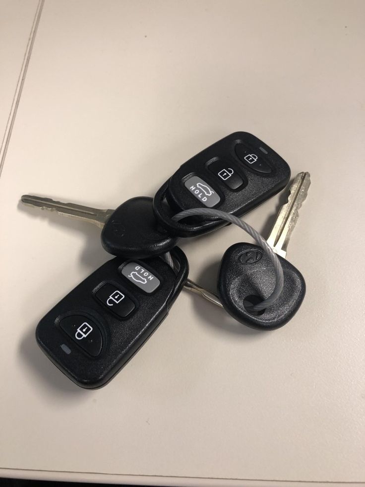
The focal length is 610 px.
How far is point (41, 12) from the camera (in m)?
0.332
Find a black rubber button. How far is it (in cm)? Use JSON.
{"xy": [83, 333], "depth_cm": 24.0}
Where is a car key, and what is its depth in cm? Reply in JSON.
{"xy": [260, 273], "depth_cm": 25.4}
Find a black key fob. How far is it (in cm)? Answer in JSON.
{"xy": [110, 316], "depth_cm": 24.4}
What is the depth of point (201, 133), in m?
0.297
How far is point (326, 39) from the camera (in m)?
0.319
